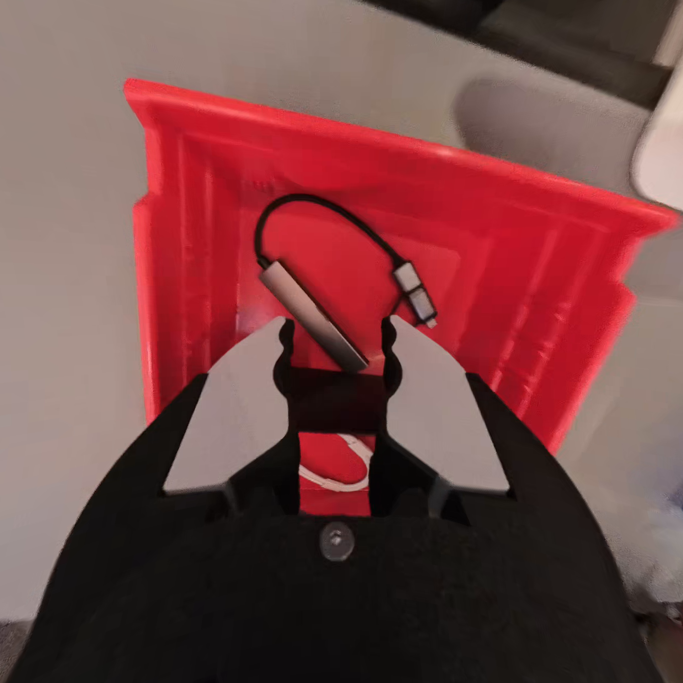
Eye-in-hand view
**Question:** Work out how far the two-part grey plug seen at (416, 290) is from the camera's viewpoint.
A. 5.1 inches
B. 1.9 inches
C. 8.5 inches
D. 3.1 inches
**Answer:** C

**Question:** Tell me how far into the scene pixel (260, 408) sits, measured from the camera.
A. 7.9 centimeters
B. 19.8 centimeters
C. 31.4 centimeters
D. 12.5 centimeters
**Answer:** A

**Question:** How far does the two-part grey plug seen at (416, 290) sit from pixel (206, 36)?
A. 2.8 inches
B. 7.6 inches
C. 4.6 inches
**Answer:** B

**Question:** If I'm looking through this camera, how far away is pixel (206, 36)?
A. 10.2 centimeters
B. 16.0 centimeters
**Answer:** B

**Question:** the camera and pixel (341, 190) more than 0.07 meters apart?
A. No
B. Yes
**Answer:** B

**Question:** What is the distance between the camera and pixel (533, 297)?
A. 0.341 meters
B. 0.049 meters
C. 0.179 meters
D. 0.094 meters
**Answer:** C

